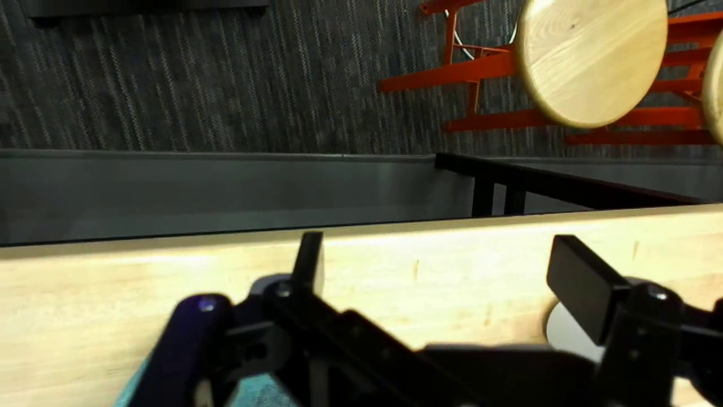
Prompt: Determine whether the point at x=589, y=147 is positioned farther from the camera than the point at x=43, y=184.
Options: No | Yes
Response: Yes

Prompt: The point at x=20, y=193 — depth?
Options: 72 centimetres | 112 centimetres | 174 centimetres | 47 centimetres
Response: 112 centimetres

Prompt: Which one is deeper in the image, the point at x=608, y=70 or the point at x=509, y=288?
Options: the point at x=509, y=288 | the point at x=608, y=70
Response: the point at x=608, y=70

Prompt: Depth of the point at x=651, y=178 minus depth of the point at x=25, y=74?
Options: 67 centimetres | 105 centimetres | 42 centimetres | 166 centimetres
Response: 67 centimetres

